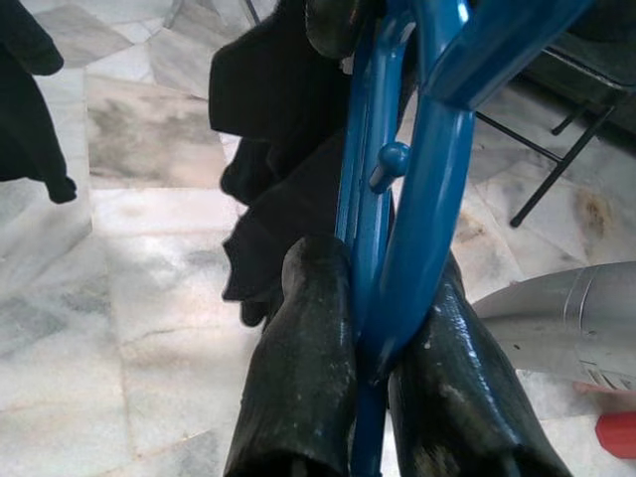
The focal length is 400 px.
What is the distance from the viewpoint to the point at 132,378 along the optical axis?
0.721 meters

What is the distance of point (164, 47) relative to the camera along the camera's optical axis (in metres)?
1.113

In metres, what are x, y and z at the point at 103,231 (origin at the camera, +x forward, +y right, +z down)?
(0.844, -0.464, -0.021)

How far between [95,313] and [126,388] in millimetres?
161

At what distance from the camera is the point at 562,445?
2.704ft

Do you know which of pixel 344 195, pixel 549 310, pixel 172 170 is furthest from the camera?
pixel 172 170

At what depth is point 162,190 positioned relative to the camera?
2.983 ft

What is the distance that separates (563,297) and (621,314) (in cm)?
4.4

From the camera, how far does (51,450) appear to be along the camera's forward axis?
2.121 feet

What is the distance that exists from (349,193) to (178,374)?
74.1 cm

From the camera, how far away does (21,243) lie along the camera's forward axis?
2.631 feet

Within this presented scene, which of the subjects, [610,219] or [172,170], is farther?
[610,219]

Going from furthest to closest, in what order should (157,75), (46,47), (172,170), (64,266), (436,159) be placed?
(157,75) → (172,170) → (64,266) → (46,47) → (436,159)

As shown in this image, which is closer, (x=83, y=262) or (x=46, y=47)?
(x=46, y=47)

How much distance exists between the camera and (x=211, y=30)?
1167 millimetres

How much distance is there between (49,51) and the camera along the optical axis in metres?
0.447

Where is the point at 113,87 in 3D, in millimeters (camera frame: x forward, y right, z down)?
(1023, -539, -400)

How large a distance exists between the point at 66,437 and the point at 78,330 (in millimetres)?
186

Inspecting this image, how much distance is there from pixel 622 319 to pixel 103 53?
127.1cm

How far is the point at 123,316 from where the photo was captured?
0.771 m

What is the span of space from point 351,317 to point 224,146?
98.0 cm

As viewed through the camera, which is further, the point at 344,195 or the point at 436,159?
the point at 344,195

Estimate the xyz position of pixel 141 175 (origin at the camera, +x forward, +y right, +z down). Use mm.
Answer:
(916, -415, -152)
